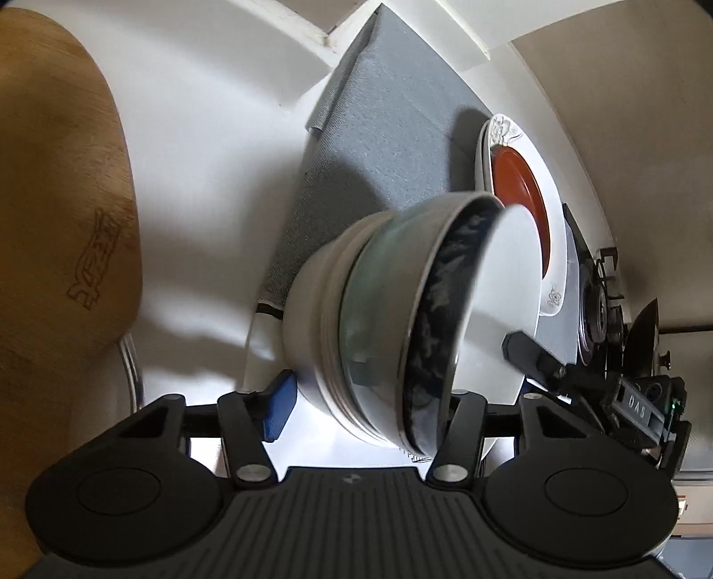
1. camera to the grey mat located at (383, 146) distance pls
21.1 cm
2. Guess how far point (303, 268) is from the lens.
16.6 cm
3. Roughly how much farther back than the white counter located at (201, 179) is the stove located at (597, 303)?
36.6 cm
4. distance camera point (137, 326)
12.5 cm
5. What's the camera's distance to point (315, 273)?
14.4 cm
6. Point (78, 373) closer than point (228, 159)?
yes
7. For my depth test, please say which of point (248, 337) and point (624, 208) is the farther object.
point (624, 208)
8. For the log: distance between the white counter located at (201, 179) and the grey mat located at (383, 146)?
12.5 cm
